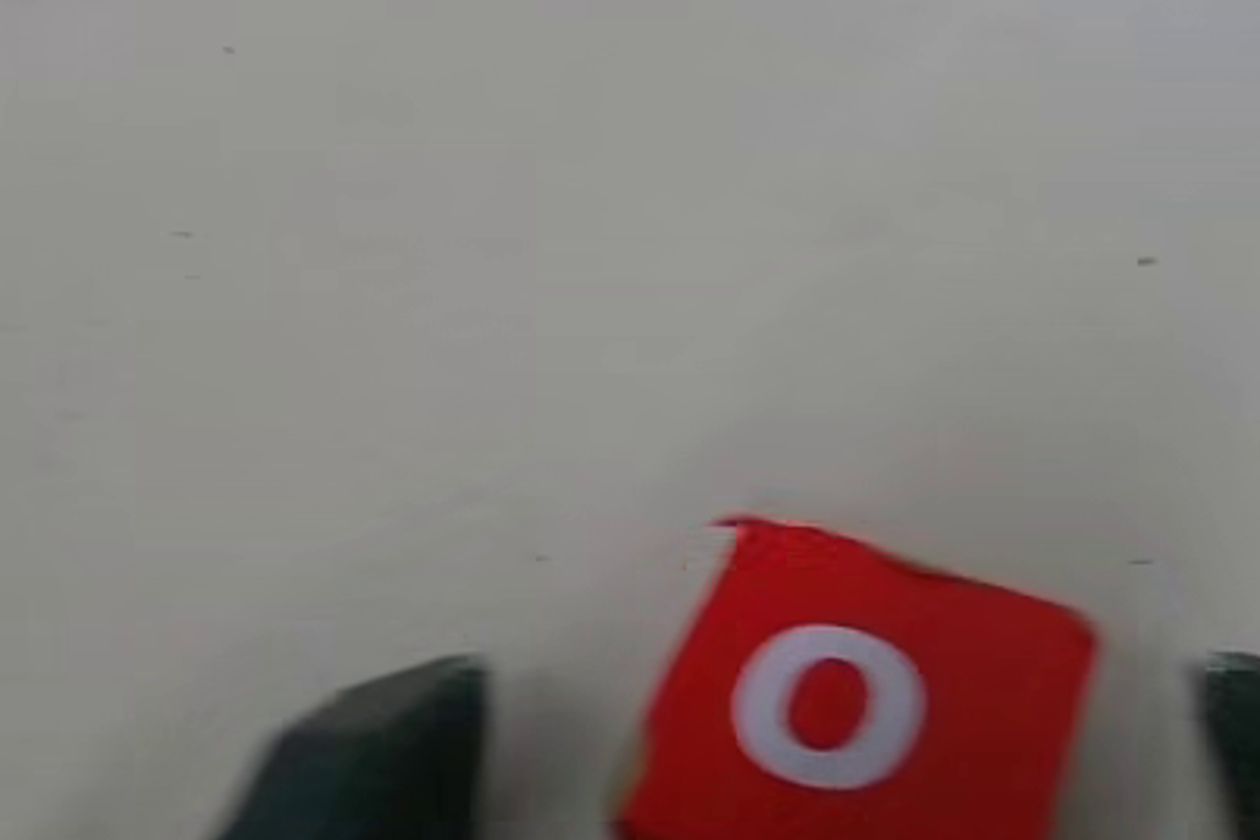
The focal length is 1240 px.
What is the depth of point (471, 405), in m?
0.116
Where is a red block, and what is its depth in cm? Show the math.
Position in the image: (866, 713)
Edges: (660, 688), (1051, 813)
Size in pixels = sqrt((1051 - 660)^2 + (813 - 688)^2) = 410 px
Physical size: about 2.8 cm
Distance from the camera = focal length * physical size / size in pixels = 1240 * 2.8 / 410 = 8.5 cm
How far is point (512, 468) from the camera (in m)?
0.112
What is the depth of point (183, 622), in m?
0.104
